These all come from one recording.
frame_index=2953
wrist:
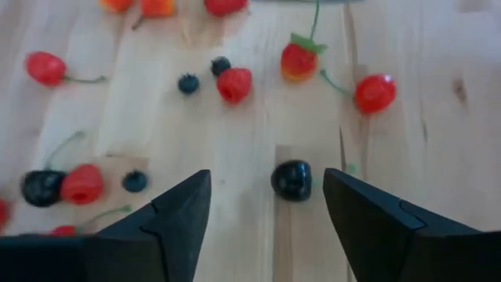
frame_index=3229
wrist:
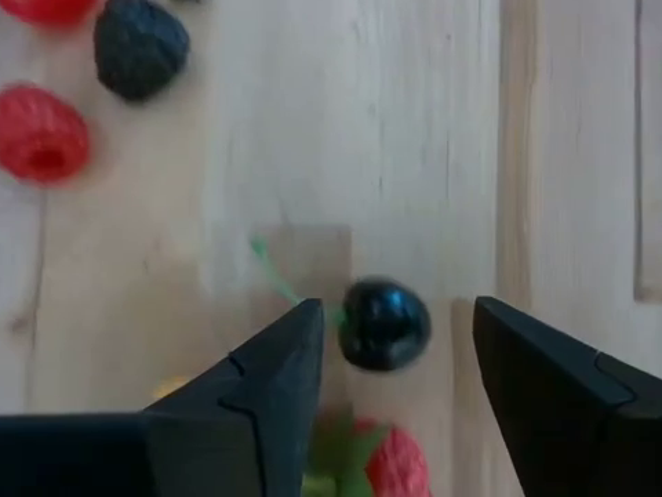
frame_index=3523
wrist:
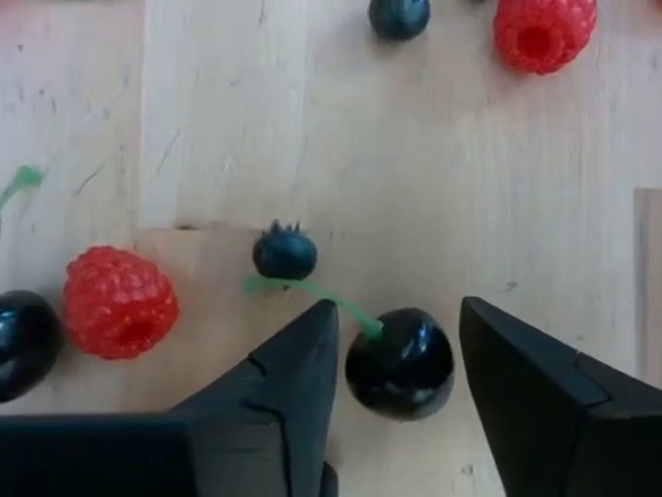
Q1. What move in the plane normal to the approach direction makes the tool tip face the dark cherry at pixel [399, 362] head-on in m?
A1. 0.003 metres to the left and 0.001 metres down

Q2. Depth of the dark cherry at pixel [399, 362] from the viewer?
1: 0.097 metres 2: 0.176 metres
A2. 1

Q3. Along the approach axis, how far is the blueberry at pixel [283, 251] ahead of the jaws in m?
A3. 0.007 metres

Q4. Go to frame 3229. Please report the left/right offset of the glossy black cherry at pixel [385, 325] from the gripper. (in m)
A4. 0.006 metres to the left

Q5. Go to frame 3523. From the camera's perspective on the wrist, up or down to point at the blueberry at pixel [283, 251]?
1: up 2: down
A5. 1

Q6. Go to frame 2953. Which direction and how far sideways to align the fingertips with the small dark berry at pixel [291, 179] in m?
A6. 0.014 metres to the right

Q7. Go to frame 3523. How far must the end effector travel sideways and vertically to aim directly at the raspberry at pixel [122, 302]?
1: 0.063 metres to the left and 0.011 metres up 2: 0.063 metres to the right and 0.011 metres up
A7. 1

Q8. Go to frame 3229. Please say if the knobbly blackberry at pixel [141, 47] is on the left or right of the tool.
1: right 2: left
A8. 2

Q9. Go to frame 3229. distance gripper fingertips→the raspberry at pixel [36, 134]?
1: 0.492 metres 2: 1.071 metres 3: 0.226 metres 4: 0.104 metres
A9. 4

